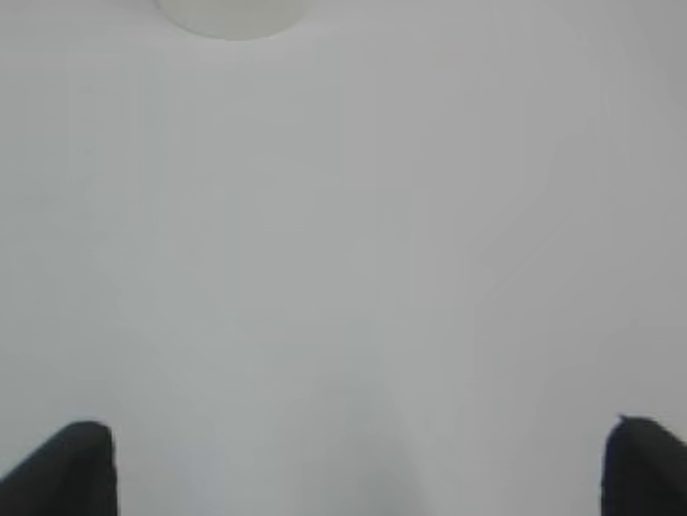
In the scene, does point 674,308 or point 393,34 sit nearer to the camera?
point 674,308

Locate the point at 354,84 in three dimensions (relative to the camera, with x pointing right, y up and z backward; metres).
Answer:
(0.003, 0.052, -0.276)

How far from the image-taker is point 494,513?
0.188 meters

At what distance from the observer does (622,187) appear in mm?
251

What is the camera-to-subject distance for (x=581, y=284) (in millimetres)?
228

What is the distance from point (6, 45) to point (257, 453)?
0.160 m

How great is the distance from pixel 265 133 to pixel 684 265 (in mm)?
118

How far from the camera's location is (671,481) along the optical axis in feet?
0.324

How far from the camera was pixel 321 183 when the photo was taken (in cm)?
24.8

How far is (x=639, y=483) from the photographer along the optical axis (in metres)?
0.106

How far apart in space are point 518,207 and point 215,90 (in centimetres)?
9.6

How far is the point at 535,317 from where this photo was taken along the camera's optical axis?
0.221 metres

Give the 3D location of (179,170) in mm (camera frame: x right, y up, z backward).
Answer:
(-44, 24, -248)

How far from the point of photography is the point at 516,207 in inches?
9.62

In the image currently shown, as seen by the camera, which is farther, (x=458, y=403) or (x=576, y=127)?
(x=576, y=127)

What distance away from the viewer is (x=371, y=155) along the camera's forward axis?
0.838 feet

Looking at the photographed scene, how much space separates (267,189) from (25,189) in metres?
0.063

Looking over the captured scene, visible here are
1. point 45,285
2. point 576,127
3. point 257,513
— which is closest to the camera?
point 257,513

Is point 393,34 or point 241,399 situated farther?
point 393,34

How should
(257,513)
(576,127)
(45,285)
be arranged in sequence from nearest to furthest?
(257,513) → (45,285) → (576,127)

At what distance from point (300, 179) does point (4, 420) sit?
0.319 ft

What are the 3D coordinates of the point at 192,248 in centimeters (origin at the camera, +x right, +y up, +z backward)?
(-3.8, 0.2, -23.0)

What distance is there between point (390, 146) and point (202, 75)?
2.46 inches
